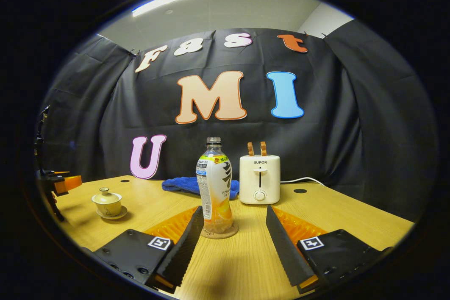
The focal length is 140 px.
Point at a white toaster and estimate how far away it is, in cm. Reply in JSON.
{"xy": [259, 167], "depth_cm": 38.7}
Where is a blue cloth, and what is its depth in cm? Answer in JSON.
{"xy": [181, 184], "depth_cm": 48.5}
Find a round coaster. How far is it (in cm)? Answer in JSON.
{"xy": [232, 230], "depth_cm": 24.4}
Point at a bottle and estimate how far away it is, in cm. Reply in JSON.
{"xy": [213, 167], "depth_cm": 21.3}
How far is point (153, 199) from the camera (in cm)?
39.6
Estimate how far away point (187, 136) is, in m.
0.709
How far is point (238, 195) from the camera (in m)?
0.500
